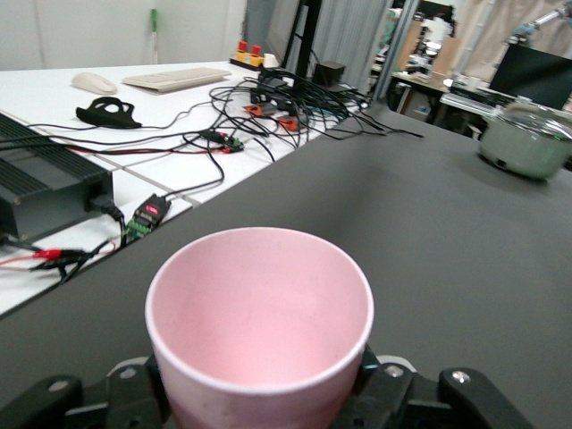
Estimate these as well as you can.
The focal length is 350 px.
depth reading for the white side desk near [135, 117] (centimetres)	77.7
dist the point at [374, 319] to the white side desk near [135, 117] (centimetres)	67.7
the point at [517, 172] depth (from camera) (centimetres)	106.6
